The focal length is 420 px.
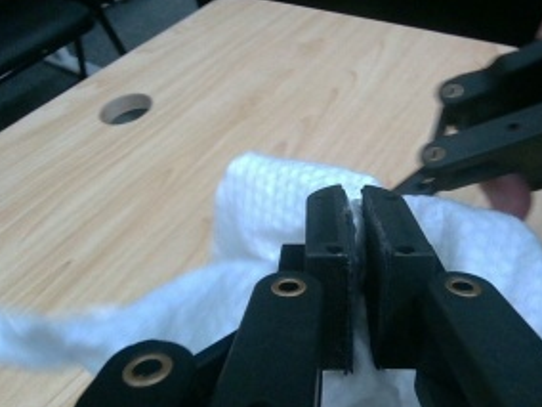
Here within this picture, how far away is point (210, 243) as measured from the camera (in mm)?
281

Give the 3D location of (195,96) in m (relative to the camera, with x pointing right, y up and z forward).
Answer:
(-0.070, 0.102, 0.405)

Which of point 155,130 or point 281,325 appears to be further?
point 155,130

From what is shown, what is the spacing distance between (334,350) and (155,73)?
0.42 meters

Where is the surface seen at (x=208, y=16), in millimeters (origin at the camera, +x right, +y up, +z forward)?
(-75, 231, 523)

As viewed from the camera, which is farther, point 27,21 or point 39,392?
point 27,21

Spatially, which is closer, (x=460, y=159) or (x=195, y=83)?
(x=460, y=159)

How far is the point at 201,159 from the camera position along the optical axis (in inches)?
13.39

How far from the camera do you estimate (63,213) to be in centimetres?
32.4

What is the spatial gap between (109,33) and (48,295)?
104.1 centimetres

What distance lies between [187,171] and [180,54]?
193 millimetres

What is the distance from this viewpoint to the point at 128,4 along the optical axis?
2156 millimetres

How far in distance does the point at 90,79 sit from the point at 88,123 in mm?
83

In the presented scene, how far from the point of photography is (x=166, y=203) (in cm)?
31.3

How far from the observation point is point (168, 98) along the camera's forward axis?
41.0cm

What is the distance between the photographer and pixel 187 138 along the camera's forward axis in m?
0.36

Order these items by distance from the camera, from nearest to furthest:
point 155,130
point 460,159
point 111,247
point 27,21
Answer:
point 460,159
point 111,247
point 155,130
point 27,21

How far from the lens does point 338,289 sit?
7.5cm

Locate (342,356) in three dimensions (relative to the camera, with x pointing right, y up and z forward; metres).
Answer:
(0.014, -0.029, 0.076)

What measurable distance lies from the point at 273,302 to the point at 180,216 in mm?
243

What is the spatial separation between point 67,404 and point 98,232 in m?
0.12

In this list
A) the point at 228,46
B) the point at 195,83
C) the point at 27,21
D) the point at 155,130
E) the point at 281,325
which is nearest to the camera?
the point at 281,325

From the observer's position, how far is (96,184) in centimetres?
33.9
